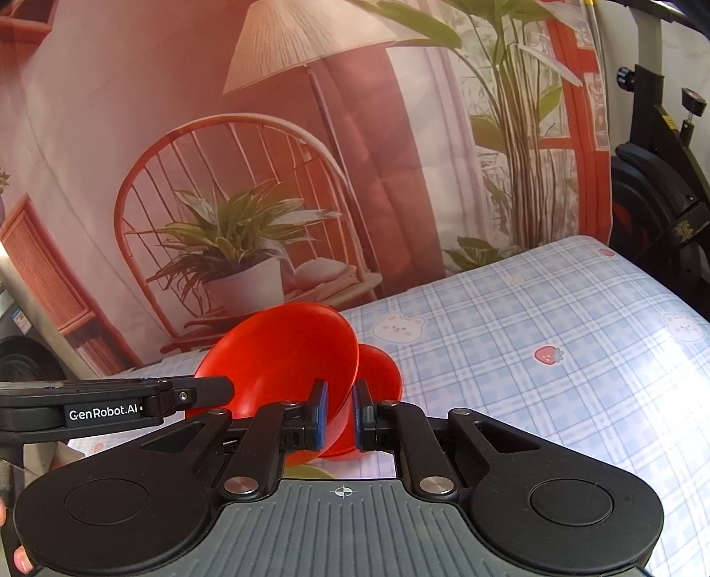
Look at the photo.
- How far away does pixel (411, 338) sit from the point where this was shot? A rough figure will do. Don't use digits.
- three hundred sixty-seven millimetres
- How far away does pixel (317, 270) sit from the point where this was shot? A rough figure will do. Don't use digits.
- five hundred forty-three millimetres
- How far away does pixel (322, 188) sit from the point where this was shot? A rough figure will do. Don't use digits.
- four hundred fifty-seven millimetres
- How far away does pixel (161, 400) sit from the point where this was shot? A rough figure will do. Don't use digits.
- one hundred forty-three millimetres
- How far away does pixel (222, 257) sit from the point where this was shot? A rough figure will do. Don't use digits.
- five hundred eight millimetres
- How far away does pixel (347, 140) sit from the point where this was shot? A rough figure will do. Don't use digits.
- four hundred sixteen millimetres
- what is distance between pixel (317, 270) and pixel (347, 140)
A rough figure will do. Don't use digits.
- two hundred sixteen millimetres
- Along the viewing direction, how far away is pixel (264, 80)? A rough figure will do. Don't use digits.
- three hundred fifty-two millimetres
